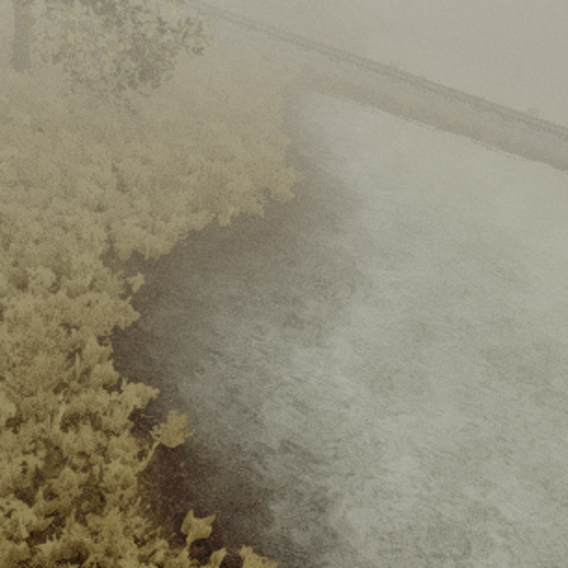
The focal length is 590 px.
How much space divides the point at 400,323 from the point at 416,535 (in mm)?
5177

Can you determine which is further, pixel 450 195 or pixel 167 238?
pixel 450 195

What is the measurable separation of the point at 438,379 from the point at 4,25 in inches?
664

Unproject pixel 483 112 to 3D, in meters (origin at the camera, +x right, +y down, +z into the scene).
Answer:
(9.13, -7.65, 28.48)

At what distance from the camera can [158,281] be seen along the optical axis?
10.6m

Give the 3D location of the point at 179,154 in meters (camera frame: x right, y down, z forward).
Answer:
(-2.49, -2.96, 14.57)

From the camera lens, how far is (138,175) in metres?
13.4

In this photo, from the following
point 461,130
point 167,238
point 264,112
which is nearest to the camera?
point 167,238

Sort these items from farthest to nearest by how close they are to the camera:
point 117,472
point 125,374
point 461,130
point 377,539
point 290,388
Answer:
point 461,130, point 290,388, point 125,374, point 377,539, point 117,472

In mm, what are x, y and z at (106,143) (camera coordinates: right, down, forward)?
(-4221, -3236, 14674)

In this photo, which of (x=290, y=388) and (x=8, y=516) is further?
(x=290, y=388)

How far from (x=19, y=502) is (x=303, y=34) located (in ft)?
101

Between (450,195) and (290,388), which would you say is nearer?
(290,388)

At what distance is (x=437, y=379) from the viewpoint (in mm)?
10781

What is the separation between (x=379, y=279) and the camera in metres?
13.3

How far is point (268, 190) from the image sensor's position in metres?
15.5

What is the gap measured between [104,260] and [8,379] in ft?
13.3

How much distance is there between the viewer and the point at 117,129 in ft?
48.6

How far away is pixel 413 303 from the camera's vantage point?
12902 millimetres

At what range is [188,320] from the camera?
9934 mm
